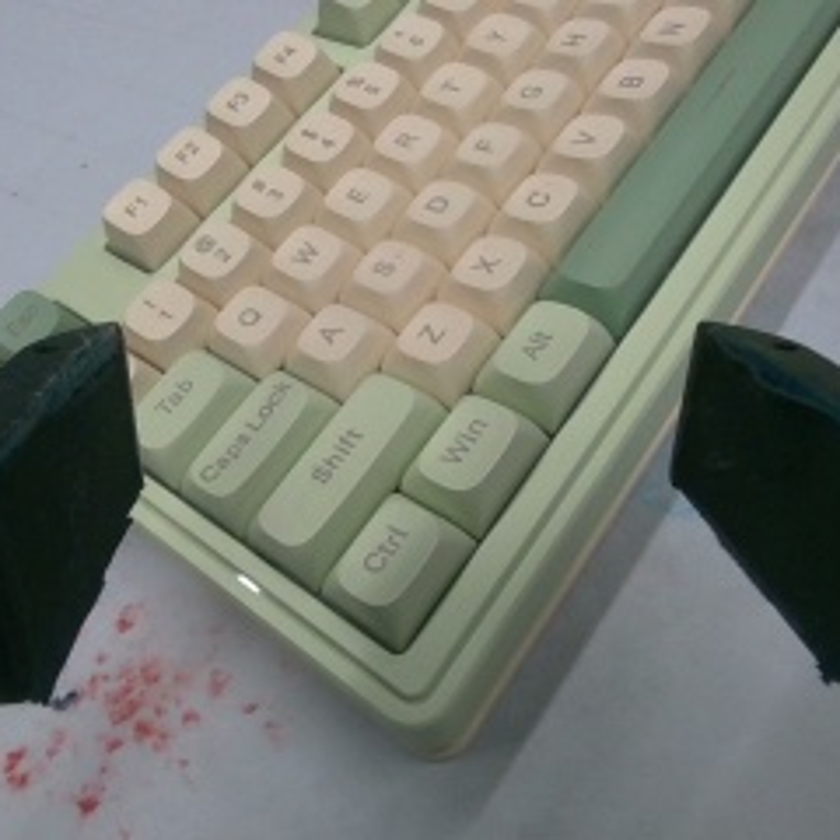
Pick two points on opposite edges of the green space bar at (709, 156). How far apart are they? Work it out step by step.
Actual span ~ 1.6 cm
Opposite edges: (666, 127), (733, 172)
Apparent span = sqrt((733 - 666)**2 + (172 - 127)**2) = 81 px
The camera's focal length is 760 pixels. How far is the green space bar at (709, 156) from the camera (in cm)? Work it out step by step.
Depth = focal length * actual span / apparent span = 760 * 1.6 / 81 = 15.0 cm
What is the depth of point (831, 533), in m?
0.080
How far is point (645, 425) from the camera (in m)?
0.140
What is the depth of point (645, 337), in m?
0.141
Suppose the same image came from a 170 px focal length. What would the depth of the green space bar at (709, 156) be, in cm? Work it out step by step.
Depth = focal length * actual span / apparent span = 170 * 1.6 / 81 = 3.4 cm
